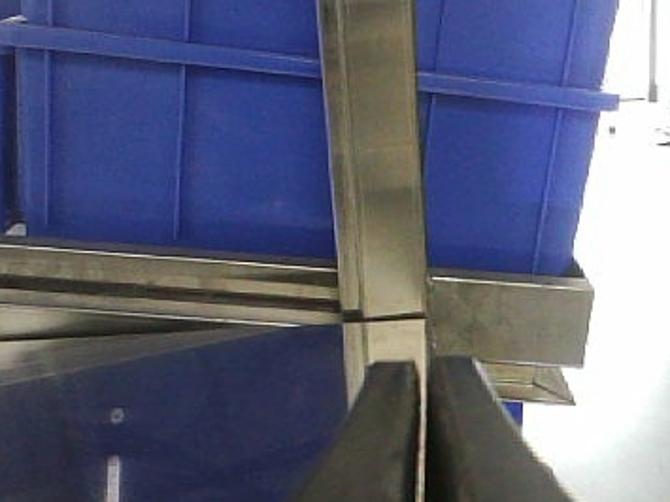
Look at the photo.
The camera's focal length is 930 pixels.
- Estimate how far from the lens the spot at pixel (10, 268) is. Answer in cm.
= 72.1
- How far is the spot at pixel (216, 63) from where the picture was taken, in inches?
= 27.1
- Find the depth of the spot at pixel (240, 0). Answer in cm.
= 68.7
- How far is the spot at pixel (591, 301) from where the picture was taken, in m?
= 0.705
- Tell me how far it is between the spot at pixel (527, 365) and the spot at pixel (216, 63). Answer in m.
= 0.339
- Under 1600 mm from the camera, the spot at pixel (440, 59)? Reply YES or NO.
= YES
